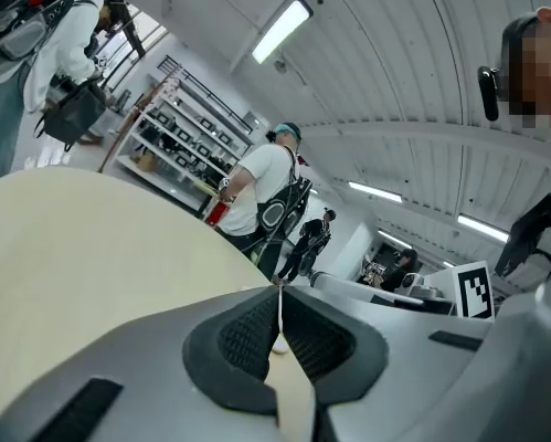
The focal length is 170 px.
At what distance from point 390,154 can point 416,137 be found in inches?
35.27

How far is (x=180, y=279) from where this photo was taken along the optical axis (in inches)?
17.50

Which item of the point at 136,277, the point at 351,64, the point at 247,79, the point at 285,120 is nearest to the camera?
the point at 136,277

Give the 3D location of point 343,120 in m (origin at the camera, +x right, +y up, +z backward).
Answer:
(1.162, 1.686, -2.398)

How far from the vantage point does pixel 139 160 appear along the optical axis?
2369mm

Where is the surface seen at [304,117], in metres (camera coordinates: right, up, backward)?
(0.597, 2.164, -3.072)

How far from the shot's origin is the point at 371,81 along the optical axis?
1.390 m

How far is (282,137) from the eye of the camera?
3.612 feet

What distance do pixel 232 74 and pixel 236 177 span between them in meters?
3.398

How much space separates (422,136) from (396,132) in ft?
1.080

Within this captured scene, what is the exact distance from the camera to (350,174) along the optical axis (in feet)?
12.907

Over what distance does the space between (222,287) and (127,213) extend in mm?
422

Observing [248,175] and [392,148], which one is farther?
[392,148]

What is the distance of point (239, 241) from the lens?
1074 mm

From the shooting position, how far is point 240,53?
1912 mm

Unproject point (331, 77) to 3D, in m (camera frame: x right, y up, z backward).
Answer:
(0.758, 1.927, -1.714)

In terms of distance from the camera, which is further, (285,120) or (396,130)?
(285,120)

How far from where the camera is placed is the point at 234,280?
0.660 meters

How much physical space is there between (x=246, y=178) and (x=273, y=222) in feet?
1.015

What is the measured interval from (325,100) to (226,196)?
2419 mm

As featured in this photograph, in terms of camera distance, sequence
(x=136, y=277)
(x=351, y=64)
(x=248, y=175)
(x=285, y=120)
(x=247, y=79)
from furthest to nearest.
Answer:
1. (x=285, y=120)
2. (x=247, y=79)
3. (x=351, y=64)
4. (x=248, y=175)
5. (x=136, y=277)

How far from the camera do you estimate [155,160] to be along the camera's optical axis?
2608mm

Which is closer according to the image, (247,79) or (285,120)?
(247,79)
